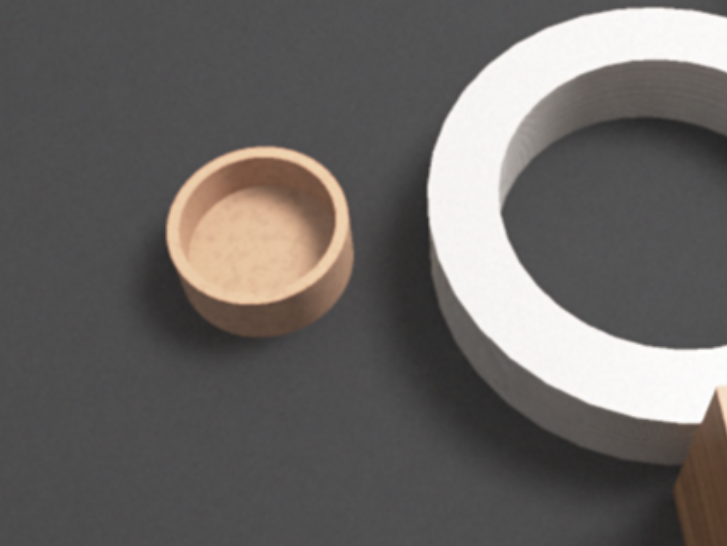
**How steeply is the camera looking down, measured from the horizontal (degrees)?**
61

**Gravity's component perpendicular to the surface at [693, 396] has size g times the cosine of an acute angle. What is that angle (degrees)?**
0

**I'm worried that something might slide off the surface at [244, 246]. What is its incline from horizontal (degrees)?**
0

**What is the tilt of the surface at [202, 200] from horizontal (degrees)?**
90

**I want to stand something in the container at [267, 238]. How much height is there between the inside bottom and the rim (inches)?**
0.5

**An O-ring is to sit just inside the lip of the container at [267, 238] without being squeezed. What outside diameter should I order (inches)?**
1.4

